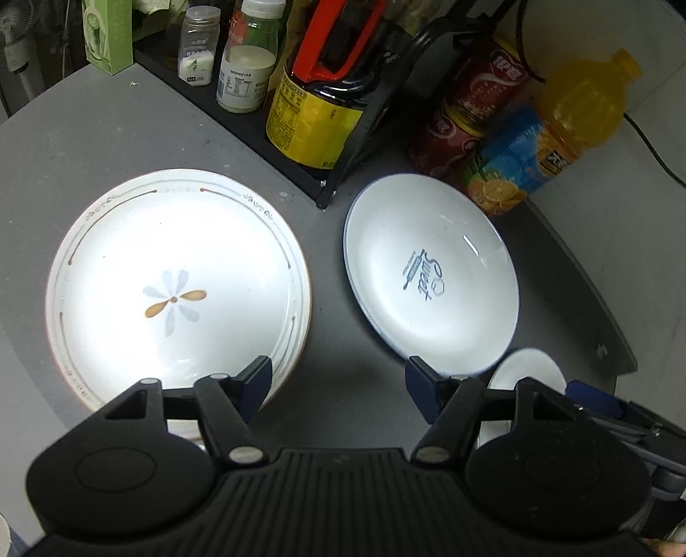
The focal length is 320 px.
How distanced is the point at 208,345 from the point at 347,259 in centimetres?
11.7

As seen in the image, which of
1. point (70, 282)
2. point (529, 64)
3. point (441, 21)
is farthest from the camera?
point (529, 64)

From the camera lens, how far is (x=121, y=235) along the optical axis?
19.8 cm

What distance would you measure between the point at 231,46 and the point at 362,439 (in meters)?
0.367

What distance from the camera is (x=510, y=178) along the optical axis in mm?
269

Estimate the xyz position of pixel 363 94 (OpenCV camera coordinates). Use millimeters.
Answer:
(15, -134, 199)

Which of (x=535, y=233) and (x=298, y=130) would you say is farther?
(x=535, y=233)

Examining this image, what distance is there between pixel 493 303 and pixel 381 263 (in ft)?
0.404

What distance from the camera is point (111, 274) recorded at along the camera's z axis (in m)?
0.190

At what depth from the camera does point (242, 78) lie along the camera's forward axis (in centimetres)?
24.1

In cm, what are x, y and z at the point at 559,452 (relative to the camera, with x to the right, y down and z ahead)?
(4.7, 3.7, 5.0)

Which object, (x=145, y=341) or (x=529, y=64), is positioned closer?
(x=145, y=341)

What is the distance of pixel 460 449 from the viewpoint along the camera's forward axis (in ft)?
0.202

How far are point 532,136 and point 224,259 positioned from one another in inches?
11.09

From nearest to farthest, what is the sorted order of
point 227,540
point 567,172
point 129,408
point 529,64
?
point 227,540 < point 129,408 < point 529,64 < point 567,172

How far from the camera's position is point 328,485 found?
5.0 centimetres

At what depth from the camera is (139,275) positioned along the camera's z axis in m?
0.201

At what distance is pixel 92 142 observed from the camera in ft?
0.728

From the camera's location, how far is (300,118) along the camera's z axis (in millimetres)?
220

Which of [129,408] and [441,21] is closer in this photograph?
[129,408]

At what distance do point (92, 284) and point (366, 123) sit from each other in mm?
224

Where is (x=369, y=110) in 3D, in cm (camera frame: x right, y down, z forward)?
(1.7, -11.0, 18.3)

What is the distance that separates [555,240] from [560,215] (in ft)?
0.110
